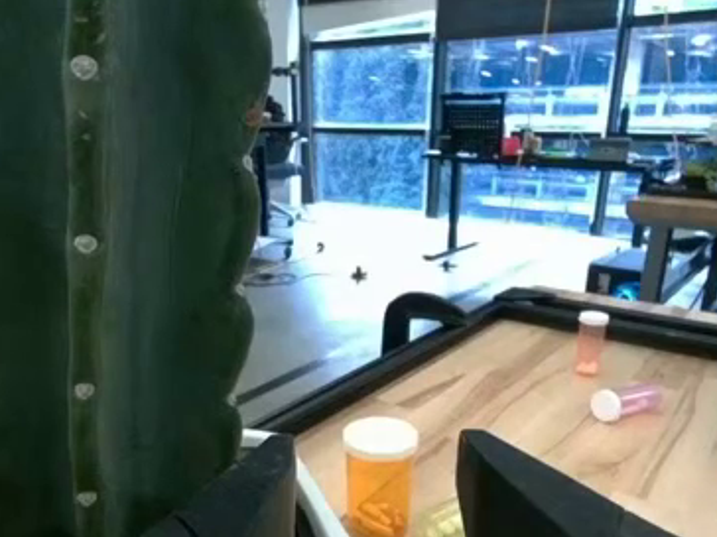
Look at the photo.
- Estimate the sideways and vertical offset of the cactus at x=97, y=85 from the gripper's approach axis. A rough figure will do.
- Left by 5 cm, up by 6 cm.
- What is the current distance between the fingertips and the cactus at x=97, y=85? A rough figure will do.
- Roughly 8 cm.
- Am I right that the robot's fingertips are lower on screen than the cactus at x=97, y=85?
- Yes.
